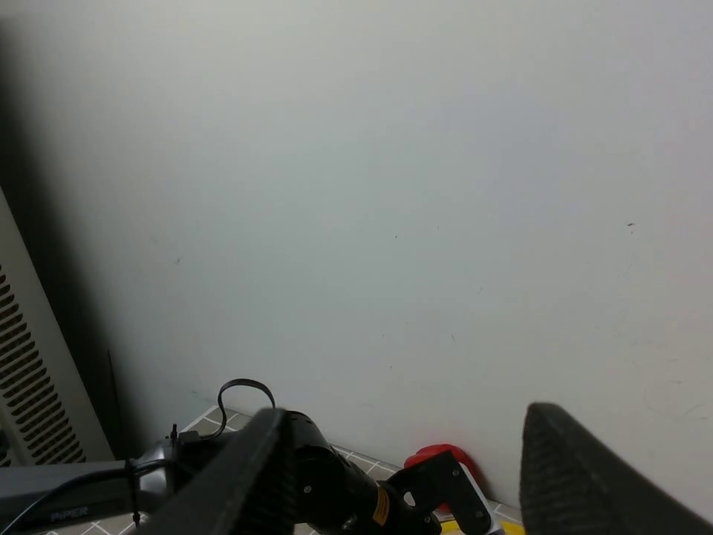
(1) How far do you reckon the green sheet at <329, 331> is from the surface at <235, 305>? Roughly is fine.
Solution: This photo doesn't show any green sheet.
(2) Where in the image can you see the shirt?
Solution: The camera can't see the shirt from here.
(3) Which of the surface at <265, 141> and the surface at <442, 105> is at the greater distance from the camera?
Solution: the surface at <265, 141>
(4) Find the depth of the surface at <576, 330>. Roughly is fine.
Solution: 62 centimetres
